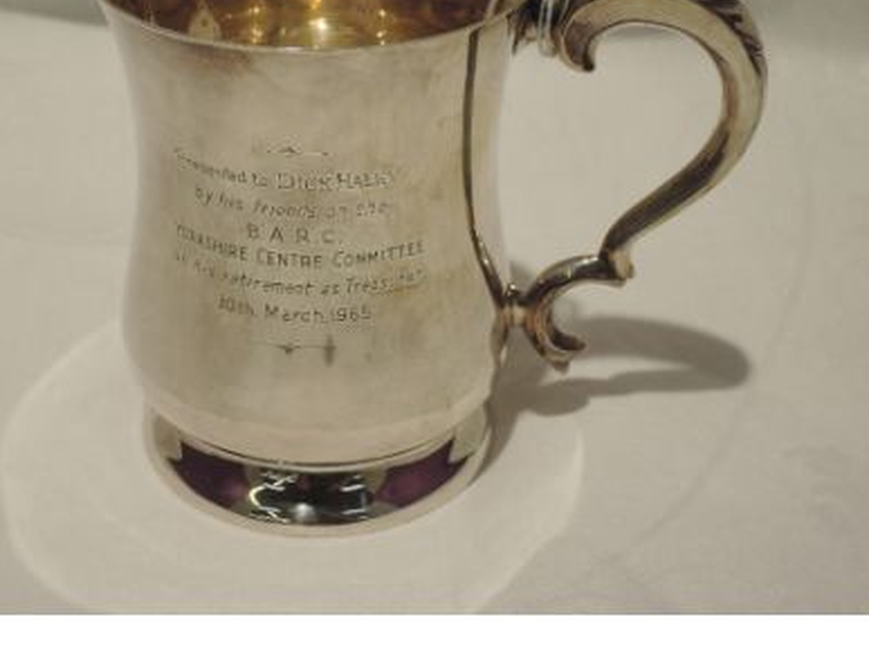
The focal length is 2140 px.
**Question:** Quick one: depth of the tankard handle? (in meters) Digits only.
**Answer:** 0.457

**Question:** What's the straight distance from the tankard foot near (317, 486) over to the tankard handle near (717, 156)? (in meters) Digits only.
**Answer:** 0.116

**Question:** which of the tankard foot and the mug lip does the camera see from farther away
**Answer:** tankard foot

